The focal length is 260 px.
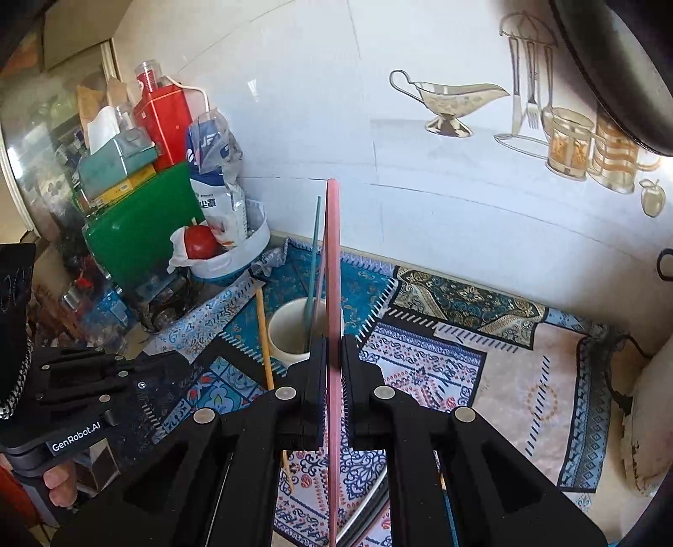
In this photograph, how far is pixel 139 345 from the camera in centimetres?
43.1

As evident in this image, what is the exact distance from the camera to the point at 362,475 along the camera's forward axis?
0.232 meters

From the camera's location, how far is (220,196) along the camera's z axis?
38.4 centimetres

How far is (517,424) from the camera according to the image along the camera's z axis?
0.223 meters

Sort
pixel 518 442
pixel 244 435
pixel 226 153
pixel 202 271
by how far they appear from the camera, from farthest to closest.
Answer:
pixel 202 271 > pixel 226 153 > pixel 518 442 > pixel 244 435

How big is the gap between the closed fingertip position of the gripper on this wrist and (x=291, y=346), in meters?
0.205

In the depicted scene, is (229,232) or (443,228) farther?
(229,232)

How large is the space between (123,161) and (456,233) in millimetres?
620

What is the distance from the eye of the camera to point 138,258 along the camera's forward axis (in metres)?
0.450

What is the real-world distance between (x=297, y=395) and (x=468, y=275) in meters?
0.353

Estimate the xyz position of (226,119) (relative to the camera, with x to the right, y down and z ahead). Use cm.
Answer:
(-19.7, -30.6, 40.7)

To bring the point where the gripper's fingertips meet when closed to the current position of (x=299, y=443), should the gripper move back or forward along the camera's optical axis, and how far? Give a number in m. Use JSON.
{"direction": "back", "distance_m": 0.063}

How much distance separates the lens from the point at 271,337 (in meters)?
0.294

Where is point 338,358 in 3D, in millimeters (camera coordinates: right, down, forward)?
(4, 38, 118)

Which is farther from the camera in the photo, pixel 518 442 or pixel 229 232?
pixel 229 232

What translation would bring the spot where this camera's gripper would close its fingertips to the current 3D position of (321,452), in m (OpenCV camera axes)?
(-0.011, 0.174, 0.132)

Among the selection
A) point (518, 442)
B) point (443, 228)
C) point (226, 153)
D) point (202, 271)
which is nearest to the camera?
point (518, 442)

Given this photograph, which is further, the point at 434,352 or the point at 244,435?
the point at 434,352

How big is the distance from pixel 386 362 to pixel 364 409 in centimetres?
28.2

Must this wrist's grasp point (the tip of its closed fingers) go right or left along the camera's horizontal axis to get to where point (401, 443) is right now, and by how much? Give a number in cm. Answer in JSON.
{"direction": "right", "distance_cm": 1.8}

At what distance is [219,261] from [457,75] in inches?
17.25

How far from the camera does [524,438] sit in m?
0.206

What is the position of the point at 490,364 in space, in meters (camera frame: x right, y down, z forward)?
(0.223, 0.119, 0.296)

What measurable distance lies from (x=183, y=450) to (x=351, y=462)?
26.3 cm

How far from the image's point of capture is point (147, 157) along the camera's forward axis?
428 mm

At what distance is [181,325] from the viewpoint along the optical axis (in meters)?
0.438

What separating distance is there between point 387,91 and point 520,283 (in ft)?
1.022
